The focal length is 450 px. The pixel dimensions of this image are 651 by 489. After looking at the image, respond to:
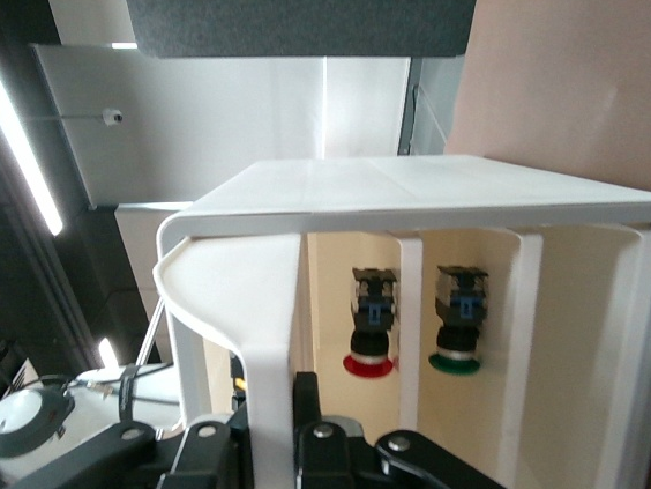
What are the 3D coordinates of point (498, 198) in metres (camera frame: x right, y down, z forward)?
(0.098, -0.026, 0.257)

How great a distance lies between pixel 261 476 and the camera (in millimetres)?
124

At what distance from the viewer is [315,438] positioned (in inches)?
4.57

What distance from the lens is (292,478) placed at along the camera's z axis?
0.405 ft

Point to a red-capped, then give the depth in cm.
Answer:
(369,332), 33.2 cm

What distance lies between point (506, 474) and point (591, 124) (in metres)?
0.266

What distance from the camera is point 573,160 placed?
1.225 feet

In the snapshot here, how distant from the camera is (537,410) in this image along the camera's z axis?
13.86 inches

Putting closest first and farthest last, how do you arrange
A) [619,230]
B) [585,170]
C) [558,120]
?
[619,230]
[585,170]
[558,120]

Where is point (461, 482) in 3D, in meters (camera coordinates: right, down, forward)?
(0.030, 0.053, 0.099)

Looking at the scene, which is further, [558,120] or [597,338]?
[558,120]

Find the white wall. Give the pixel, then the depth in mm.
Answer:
(268, 345), 125 mm

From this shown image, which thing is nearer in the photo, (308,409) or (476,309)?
(308,409)

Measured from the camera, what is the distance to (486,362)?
1.071 ft

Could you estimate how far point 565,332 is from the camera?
322 mm

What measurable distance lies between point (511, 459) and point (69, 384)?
1.560 ft

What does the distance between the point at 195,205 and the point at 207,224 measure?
38mm

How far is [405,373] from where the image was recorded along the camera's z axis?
0.271m

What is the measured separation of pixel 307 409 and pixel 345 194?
172 millimetres

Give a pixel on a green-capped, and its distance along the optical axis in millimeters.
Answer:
[454,330], 337 millimeters
